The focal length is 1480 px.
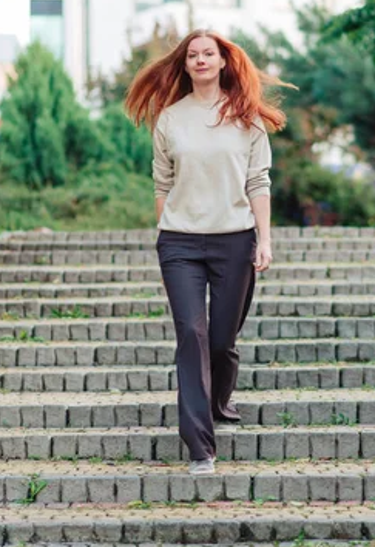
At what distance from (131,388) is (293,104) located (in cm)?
2677

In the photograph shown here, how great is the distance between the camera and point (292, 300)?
11.3 m

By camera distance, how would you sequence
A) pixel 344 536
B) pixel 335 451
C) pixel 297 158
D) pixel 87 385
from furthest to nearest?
1. pixel 297 158
2. pixel 87 385
3. pixel 335 451
4. pixel 344 536

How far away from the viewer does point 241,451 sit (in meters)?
7.60

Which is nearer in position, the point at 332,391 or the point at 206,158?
the point at 206,158

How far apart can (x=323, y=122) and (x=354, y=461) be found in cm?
2775

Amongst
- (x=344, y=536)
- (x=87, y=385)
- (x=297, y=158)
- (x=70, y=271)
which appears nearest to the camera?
(x=344, y=536)

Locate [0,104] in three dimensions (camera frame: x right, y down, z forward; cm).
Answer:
(-304, -275, 2409)

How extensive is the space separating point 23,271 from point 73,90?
12.0m

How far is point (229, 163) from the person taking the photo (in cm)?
711

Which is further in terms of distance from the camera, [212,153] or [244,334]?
[244,334]

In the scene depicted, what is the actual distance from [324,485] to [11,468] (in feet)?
5.31

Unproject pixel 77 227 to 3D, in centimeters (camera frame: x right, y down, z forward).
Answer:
(-145, -60, 1959)

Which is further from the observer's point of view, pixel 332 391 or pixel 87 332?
pixel 87 332

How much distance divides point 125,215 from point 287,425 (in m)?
12.4

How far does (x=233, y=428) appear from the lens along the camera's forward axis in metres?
7.86

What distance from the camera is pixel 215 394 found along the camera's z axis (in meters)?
7.59

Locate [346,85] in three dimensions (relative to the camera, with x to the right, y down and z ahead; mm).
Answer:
(3758, -4433, 34751)

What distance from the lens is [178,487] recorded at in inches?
273

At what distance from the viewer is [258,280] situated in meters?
12.1

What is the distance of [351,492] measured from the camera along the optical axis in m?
6.91

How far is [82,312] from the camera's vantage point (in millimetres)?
11463

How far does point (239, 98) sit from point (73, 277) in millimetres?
5813
